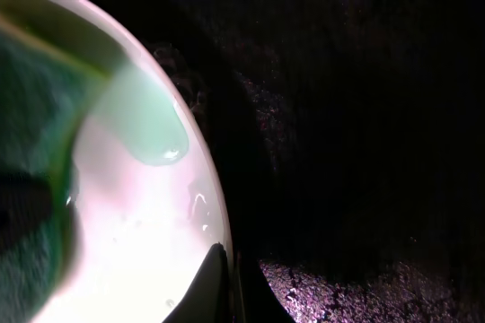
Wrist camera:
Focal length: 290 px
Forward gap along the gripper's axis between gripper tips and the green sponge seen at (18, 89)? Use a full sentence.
The remaining forward travel before the fingers are even with the green sponge seen at (18, 89) is 2.6 cm.
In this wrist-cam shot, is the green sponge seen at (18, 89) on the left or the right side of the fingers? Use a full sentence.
Compared with the jaws, the green sponge seen at (18, 89) is off to the left.
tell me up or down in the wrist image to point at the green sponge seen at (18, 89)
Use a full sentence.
In image space, the end effector points at the green sponge seen at (18, 89) after moving up.
